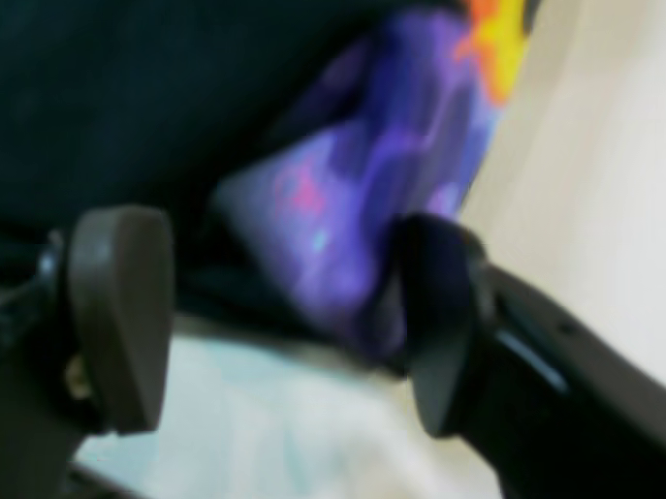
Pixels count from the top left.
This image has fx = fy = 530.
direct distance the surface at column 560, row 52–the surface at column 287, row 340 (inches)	5
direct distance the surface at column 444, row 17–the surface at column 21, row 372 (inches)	5
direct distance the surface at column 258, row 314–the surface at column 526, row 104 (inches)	4
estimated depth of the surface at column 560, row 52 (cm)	17
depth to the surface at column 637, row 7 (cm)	17
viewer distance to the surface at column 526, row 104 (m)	0.17
